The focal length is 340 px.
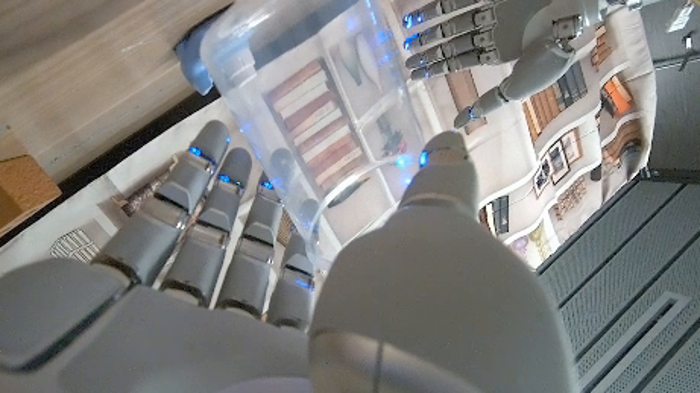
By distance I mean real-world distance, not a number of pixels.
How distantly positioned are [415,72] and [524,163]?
1.920ft

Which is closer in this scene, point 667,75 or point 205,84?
point 205,84

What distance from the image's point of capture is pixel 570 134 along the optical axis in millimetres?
1038

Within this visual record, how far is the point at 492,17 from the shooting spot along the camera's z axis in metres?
0.413

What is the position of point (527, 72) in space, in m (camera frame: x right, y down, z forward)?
(0.179, -0.117, 0.395)

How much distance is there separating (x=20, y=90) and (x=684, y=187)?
2.638 meters

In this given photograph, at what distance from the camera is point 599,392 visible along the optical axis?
1381mm

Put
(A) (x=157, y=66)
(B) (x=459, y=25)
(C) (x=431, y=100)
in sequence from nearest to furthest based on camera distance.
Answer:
(A) (x=157, y=66)
(B) (x=459, y=25)
(C) (x=431, y=100)

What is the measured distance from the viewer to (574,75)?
100.4 centimetres

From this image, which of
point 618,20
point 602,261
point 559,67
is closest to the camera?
point 559,67

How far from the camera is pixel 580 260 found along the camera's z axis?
1909 mm

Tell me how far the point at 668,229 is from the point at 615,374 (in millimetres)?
812

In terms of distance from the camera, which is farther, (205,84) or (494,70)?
(494,70)

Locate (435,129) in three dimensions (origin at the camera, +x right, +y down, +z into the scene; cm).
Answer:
(18.9, -14.0, 84.2)

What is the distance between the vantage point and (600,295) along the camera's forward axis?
1.705 metres

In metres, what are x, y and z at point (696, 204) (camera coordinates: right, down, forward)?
(1.642, 0.051, 1.917)

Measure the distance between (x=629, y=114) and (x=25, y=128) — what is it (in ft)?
4.520

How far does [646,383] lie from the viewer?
135.7 cm

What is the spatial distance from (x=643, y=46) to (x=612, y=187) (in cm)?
35.4

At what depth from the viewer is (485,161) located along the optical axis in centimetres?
91.7

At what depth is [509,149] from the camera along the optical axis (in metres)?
0.935

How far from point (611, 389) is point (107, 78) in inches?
70.33

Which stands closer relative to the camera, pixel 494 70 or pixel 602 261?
pixel 494 70
